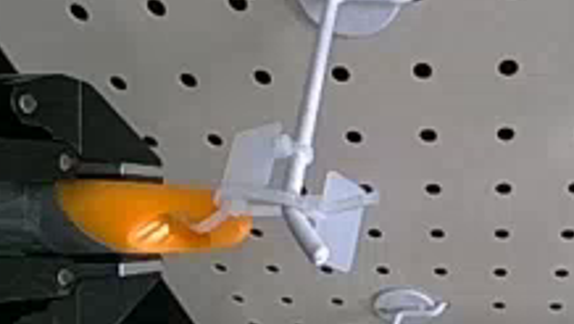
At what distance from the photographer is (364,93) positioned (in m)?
0.209

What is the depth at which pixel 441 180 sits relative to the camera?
0.229 metres

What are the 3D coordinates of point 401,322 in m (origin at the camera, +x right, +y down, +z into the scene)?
(0.064, 0.091, 0.310)

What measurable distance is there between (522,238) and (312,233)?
0.162 meters

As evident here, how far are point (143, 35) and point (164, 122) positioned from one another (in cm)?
3.9

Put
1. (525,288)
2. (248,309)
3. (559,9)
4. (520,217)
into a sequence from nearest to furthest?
(559,9), (520,217), (525,288), (248,309)

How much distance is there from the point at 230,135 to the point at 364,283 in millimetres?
108

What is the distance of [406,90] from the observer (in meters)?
0.204

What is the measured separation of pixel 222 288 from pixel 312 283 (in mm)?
54

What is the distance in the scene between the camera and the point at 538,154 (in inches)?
8.17

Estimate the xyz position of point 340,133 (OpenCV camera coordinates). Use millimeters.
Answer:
(22, -11, 225)

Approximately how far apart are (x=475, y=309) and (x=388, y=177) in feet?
0.343

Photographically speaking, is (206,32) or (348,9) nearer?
(348,9)

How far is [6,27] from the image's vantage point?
0.230 m

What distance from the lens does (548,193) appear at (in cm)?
22.0

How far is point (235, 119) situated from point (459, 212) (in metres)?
0.101

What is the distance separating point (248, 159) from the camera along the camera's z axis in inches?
5.34

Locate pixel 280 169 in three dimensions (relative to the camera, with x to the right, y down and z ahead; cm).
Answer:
(-0.1, 0.2, 13.0)

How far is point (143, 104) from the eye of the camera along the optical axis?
240 millimetres

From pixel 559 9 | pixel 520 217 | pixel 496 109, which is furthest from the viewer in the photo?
pixel 520 217

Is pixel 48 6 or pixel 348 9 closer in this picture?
pixel 348 9

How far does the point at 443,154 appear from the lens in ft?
0.719

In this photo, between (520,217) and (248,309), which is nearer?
(520,217)
